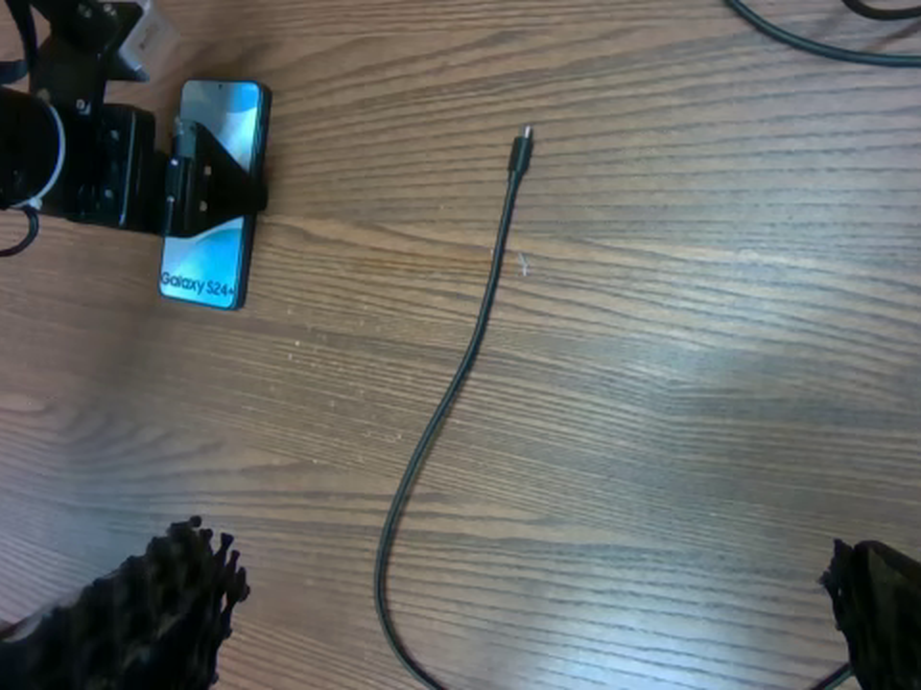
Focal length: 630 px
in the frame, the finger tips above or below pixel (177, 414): below
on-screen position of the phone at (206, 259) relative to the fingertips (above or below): above
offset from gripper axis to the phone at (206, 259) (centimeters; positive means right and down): -23.8, 5.6
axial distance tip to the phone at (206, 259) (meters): 0.345
